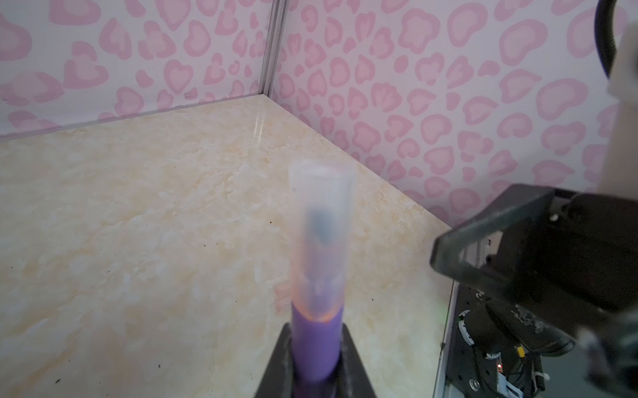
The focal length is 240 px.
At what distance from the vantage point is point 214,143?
0.528 m

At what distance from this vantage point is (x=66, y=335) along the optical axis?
0.781 feet

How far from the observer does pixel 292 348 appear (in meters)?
0.069

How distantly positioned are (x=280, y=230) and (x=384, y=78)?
47.1 centimetres

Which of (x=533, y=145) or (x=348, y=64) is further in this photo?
(x=348, y=64)

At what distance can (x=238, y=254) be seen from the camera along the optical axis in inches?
14.39

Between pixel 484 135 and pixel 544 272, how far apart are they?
0.530 metres

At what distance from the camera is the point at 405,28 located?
22.31 inches

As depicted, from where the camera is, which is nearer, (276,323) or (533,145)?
(276,323)

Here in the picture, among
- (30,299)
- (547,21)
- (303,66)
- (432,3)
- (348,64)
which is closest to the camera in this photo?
(30,299)

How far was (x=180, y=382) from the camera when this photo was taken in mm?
245

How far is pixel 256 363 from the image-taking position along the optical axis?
0.280m

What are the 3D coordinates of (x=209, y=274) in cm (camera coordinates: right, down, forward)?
(-15.4, 9.9, 33.0)

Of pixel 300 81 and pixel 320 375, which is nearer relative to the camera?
pixel 320 375

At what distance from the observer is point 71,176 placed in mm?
358

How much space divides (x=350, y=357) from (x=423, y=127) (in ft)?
2.154

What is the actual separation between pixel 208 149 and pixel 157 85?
0.650ft

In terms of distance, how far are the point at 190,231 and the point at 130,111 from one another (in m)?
0.352

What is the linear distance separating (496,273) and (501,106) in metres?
0.544

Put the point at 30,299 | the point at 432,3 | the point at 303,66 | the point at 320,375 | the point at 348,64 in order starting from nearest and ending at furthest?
the point at 320,375, the point at 30,299, the point at 432,3, the point at 348,64, the point at 303,66

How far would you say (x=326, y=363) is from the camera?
0.067 m

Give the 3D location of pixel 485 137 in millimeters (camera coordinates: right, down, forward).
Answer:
(388, -134, 572)

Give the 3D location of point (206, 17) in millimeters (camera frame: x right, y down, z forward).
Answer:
(-259, -392, 546)
